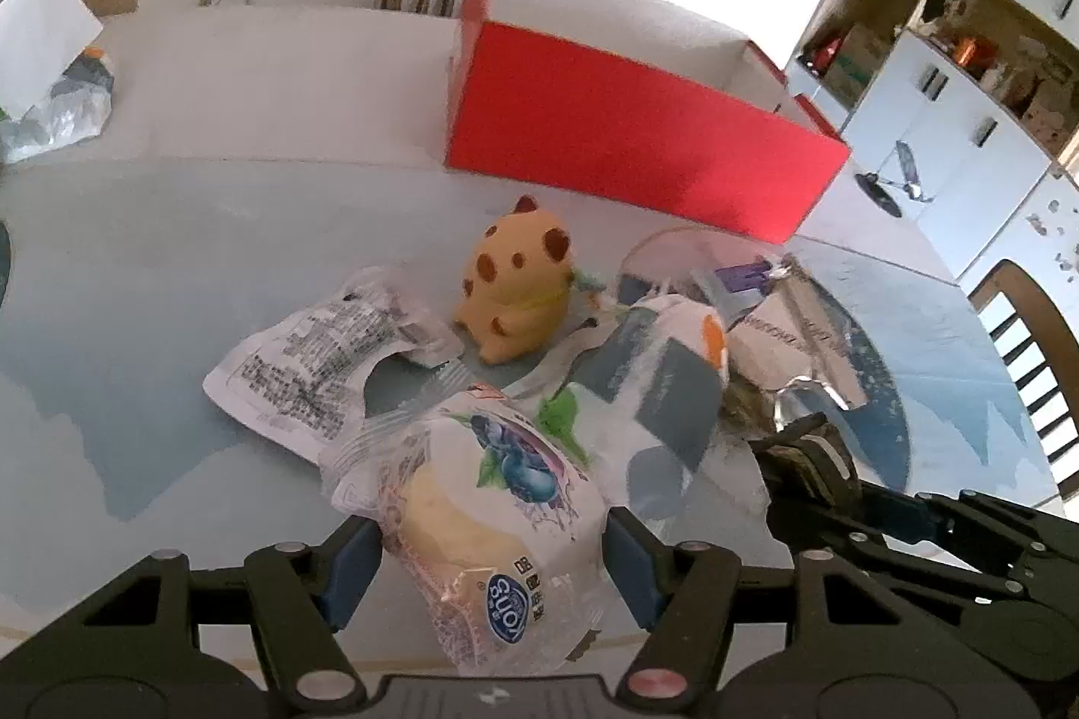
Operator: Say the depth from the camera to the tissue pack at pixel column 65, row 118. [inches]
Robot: The depth is 10.8 in.
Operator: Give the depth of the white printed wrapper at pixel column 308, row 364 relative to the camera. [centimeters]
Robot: 22.6 cm or so.
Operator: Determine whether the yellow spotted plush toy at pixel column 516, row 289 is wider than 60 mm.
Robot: No.
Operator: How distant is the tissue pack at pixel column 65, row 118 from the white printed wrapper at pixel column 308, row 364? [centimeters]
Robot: My estimate is 28.3 cm.
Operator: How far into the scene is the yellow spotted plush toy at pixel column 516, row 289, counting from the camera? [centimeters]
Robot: I'd say 22.6 cm.
